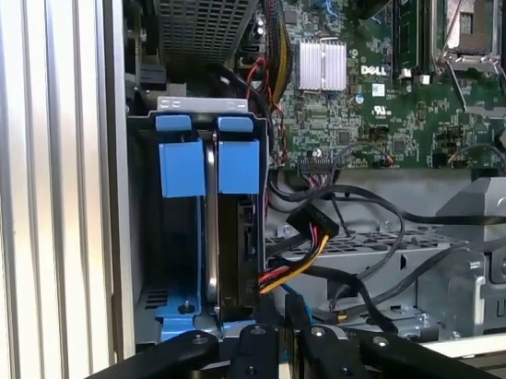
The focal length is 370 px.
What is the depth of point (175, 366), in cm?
9.9
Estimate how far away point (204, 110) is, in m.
0.179
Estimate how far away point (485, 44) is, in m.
0.366
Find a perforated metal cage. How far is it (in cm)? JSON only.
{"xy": [204, 11], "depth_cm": 19.6}
